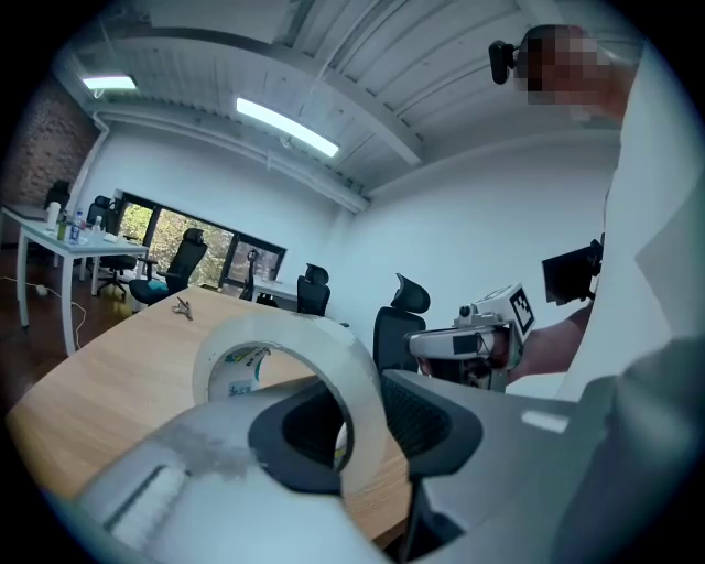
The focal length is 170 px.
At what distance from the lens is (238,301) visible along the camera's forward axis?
864 mm

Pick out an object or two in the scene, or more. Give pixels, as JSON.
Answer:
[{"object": "tape roll", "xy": [289, 358]}]

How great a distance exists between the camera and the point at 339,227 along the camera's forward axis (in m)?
2.723

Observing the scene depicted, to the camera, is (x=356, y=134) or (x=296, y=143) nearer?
(x=356, y=134)

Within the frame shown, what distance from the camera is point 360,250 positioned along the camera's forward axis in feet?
7.360

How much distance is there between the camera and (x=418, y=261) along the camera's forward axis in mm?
1424

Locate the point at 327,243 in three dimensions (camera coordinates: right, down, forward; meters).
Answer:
(-0.539, -0.757, 3.004)

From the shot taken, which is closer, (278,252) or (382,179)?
(382,179)

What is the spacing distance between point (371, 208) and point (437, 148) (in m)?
1.186

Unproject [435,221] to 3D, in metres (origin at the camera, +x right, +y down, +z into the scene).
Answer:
(0.707, -0.566, 1.363)

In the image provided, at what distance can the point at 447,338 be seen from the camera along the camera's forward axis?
0.145 meters

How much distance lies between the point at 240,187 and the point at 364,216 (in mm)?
2093

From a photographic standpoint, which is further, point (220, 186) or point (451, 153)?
point (220, 186)

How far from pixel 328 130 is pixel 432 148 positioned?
4.383 ft

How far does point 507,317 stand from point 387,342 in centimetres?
54.2

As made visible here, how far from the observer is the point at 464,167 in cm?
118.8

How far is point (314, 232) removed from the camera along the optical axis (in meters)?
2.893

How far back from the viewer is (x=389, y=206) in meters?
1.979
